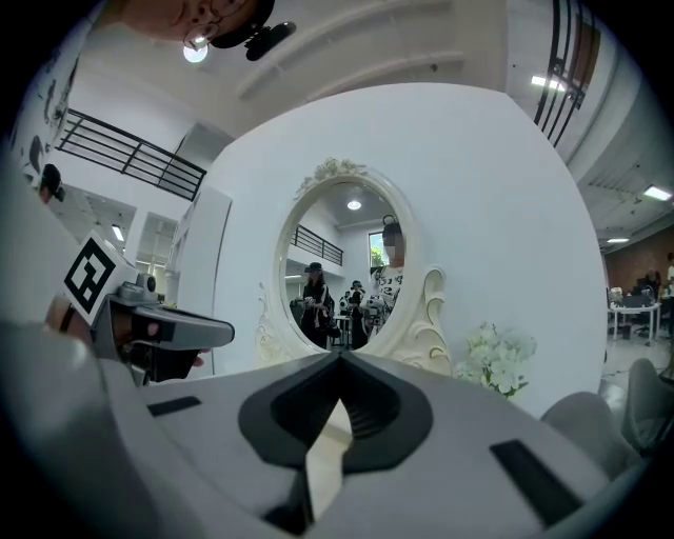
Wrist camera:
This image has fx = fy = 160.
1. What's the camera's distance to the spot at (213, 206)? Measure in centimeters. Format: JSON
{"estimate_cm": 95.6}
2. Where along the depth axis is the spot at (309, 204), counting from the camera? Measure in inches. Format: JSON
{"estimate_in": 22.8}
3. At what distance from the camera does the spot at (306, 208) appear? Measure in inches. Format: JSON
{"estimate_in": 23.1}
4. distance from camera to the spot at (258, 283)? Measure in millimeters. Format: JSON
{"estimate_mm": 644}
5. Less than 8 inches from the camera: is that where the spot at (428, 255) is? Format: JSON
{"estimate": false}
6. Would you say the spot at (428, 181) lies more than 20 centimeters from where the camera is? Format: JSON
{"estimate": true}
